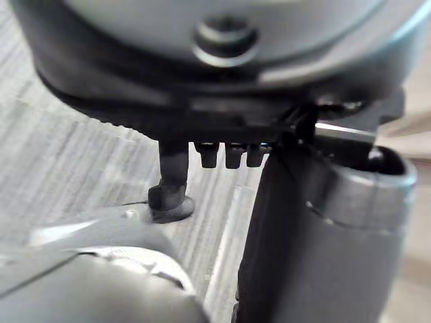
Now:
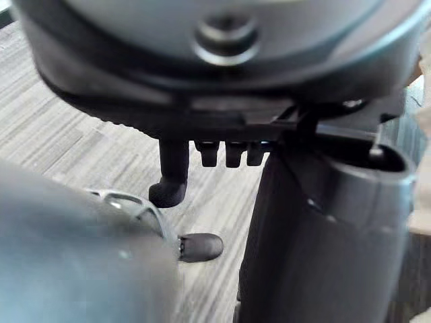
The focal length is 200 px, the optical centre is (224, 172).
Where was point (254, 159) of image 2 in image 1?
on the gripper
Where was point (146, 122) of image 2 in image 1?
on the gripper
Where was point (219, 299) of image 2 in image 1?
[202, 242]
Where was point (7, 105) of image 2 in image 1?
out of view
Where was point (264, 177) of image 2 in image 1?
on the gripper
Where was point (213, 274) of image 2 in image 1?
[192, 223]
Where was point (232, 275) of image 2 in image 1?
[211, 219]
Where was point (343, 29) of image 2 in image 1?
moved
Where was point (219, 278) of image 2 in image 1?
[199, 224]
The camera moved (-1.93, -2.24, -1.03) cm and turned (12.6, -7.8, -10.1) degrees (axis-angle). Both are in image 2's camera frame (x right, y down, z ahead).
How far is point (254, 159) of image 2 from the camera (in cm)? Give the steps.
Same point in image 1: it moves with the camera, so can't triangulate
Depth by eye ≈ 14.9 cm
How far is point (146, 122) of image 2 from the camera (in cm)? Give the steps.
Same point in image 1: it moves with the camera, so can't triangulate
Depth by eye ≈ 6.5 cm
